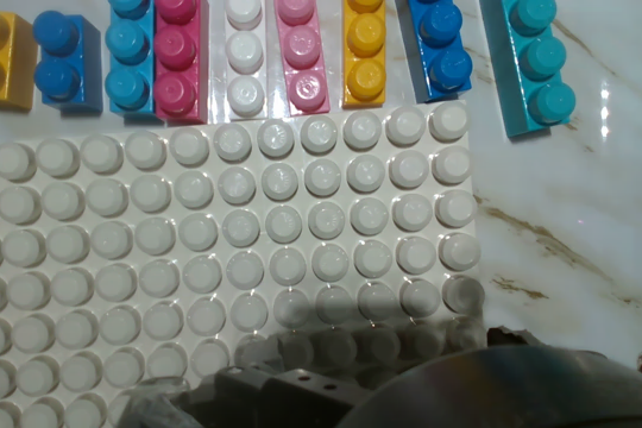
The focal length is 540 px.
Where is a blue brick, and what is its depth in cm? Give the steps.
Location: (529, 55)
Edge pixels: (494, 69), (565, 54)
Size in the image = sqrt((565 - 494)^2 + (69 - 54)^2) = 73 px
Physical size: about 5.4 cm
Depth = focal length * physical size / size in the image = 540 * 5.4 / 73 = 39.9 cm
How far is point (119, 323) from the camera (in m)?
0.394
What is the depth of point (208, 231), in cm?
39.2
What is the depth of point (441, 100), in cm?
40.6
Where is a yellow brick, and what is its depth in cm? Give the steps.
Location: (365, 33)
Edge pixels: (344, 53), (384, 53)
Size in the image = 384 - 344 = 40 px
Physical size: about 3.0 cm
Depth = focal length * physical size / size in the image = 540 * 3.0 / 40 = 40.5 cm
